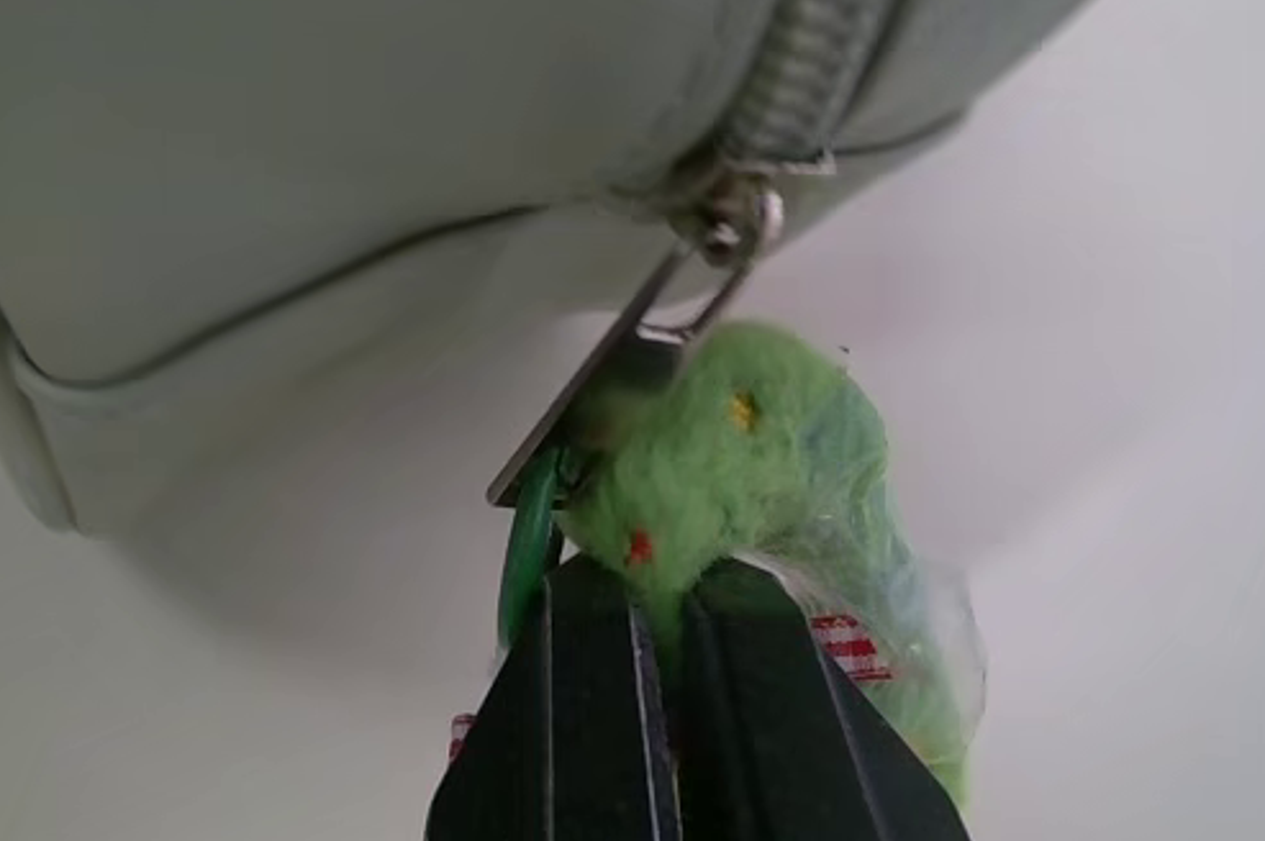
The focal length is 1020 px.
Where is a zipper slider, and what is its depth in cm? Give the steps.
Pixel: (735, 221)
Endpoints: (557, 455), (762, 175)
Span in the image = sqrt((762 - 557)**2 + (455 - 175)**2) = 347 px
Actual span ~ 3.0 cm
Depth = focal length * actual span / span in the image = 1020 * 3.0 / 347 = 8.8 cm
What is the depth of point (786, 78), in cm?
6.9
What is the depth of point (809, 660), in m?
0.073
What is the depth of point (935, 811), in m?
0.064
